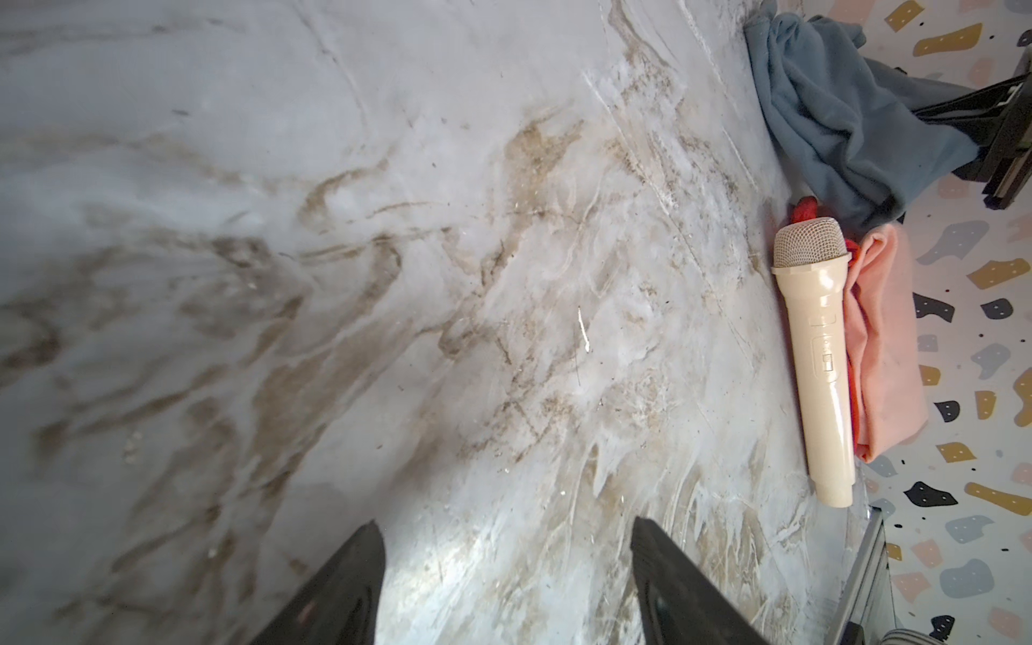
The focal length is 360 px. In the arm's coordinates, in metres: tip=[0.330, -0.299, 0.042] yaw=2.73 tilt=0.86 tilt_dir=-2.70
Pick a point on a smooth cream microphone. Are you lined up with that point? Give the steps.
Smooth cream microphone: at (811, 258)
Going straight down, the gripper lands at: (452, 517)
Offset right in the image ≈ 0.285 m
Offset up in the image ≈ 0.130 m
Image right, in the arm's axes = (cos(yaw), sin(yaw)) = (cos(2.73), sin(2.73)) = (-0.916, 0.400)
Image up, in the arm's axes = (-sin(yaw), cos(yaw)) = (-0.400, -0.916)
Move = offset right * image right + offset up * image up = 0.285 * (-0.916, 0.400) + 0.130 * (-0.400, -0.916) = (-0.313, -0.005) m
New position = tip + move = (0.330, -0.299) + (-0.313, -0.005) = (0.017, -0.304) m
Distance to move = sqrt((-0.313)^2 + (-0.005)^2) = 0.313 m
Lined up (within 0.02 m)? 0.313 >= 0.02, so no
